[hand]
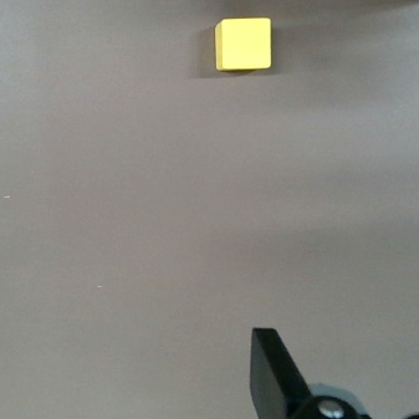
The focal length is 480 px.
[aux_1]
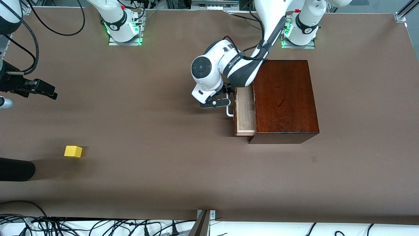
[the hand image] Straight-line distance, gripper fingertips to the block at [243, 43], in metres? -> Close to 0.383 m.
